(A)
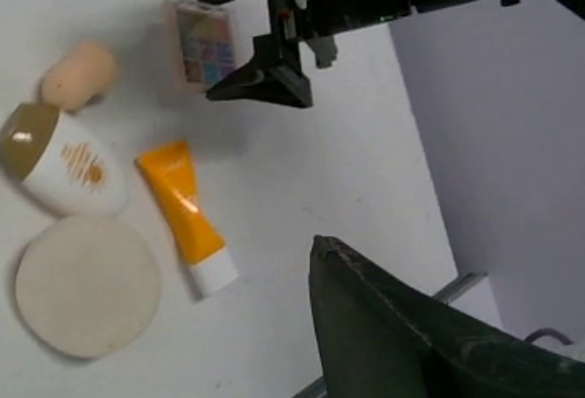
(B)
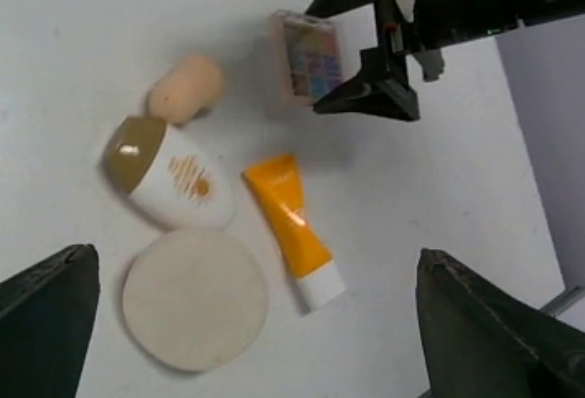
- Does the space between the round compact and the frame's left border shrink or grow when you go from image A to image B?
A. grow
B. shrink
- A. grow
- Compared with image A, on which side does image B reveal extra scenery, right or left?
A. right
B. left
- B. left
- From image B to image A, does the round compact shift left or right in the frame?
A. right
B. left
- B. left
